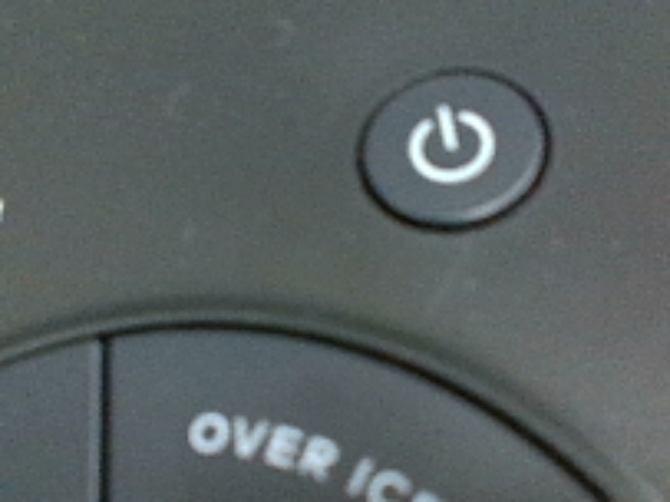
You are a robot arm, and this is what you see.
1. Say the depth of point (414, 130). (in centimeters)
Around 6.7 cm.
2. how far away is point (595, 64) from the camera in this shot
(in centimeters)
Around 6.7 cm.
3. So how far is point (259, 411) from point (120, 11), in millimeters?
Around 35 mm.
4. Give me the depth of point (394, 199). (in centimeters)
Around 6.5 cm.
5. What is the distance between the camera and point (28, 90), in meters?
Around 0.075 m.
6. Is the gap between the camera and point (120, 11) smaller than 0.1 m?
Yes.
